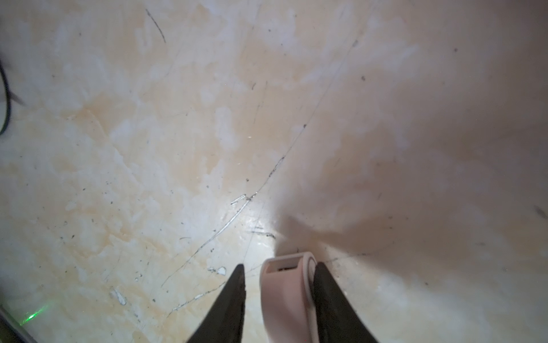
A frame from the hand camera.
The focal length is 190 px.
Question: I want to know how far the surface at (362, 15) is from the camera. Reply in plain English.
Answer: In this image, the depth of the surface at (362, 15) is roughly 9.0 centimetres.

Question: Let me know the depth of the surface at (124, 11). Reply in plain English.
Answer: The scene depth at the surface at (124, 11) is 12.6 centimetres.

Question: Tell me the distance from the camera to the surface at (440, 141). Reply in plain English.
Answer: The surface at (440, 141) lies at roughly 8.8 centimetres from the camera.

